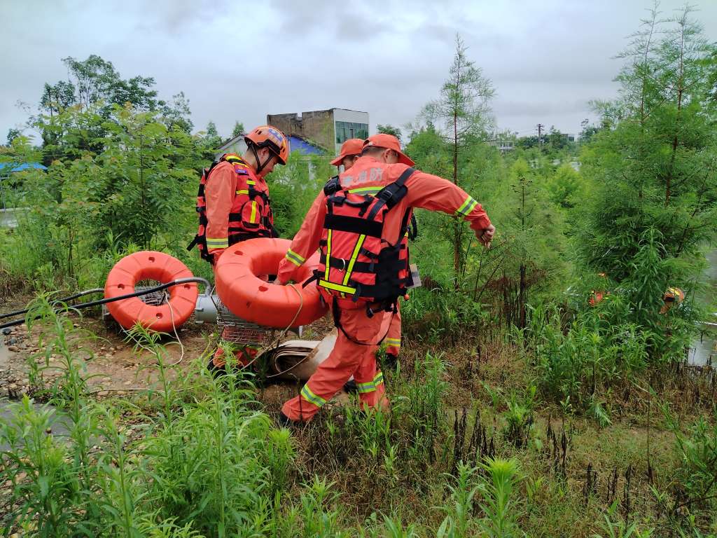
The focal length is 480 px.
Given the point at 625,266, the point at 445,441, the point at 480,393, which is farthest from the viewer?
the point at 625,266

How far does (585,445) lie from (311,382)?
1.82m

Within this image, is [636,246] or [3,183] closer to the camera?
[636,246]

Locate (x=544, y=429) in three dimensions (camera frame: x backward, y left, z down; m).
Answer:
(-3.29, -1.28, 1.10)

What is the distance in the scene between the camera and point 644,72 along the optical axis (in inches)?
173

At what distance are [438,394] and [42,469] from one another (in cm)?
237

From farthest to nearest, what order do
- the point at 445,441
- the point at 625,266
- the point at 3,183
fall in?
the point at 3,183, the point at 625,266, the point at 445,441

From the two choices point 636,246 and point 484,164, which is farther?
point 484,164

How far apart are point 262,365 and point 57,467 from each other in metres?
2.38

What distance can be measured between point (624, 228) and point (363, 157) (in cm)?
271

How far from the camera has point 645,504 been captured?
2.47m

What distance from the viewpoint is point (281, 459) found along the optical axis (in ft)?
8.13

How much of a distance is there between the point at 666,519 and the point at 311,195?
653 centimetres

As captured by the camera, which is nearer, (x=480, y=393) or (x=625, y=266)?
(x=480, y=393)

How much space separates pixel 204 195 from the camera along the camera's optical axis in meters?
4.21

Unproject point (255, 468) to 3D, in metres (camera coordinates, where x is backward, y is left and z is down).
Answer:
(-2.11, 0.46, 0.88)

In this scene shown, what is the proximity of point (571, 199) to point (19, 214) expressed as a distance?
7.85 metres

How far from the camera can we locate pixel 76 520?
1566 mm

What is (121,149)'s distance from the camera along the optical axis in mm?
6109

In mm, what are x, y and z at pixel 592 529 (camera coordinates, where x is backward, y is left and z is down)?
(-2254, -1107, 1232)

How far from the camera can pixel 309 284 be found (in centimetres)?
365

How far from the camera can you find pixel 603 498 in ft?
8.16

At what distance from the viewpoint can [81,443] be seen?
1.59m
